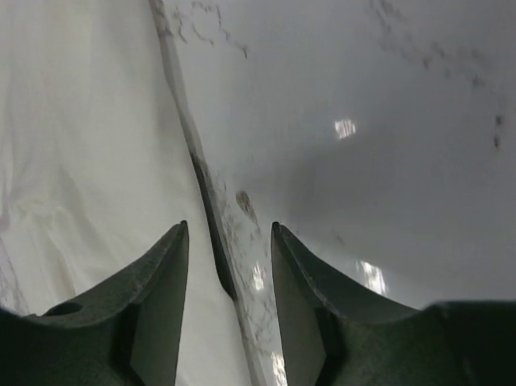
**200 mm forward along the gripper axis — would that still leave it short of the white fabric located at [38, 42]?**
No.

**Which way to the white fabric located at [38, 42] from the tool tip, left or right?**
Left.

